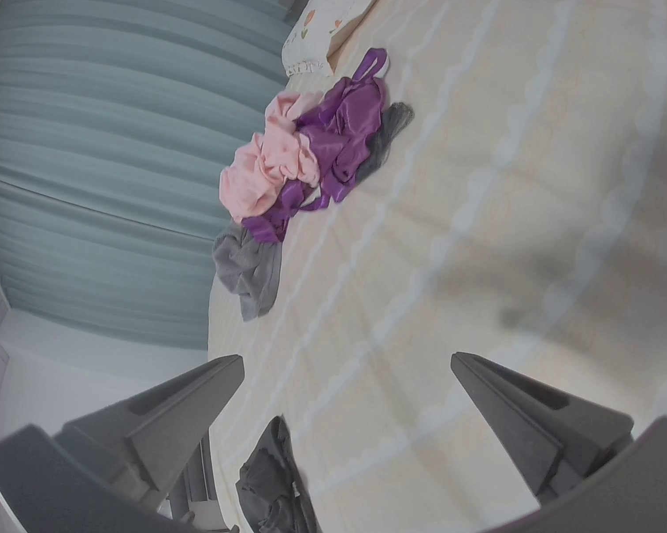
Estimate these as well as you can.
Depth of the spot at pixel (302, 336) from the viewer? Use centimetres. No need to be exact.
Roughly 29 cm

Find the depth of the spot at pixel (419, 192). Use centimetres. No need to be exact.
Roughly 17 cm

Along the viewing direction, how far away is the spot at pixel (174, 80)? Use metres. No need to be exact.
Roughly 0.86 m

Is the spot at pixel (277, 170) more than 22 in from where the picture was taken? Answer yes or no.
No

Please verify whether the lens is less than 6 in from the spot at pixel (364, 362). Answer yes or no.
No

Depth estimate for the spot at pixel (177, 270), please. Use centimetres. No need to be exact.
Roughly 167 cm

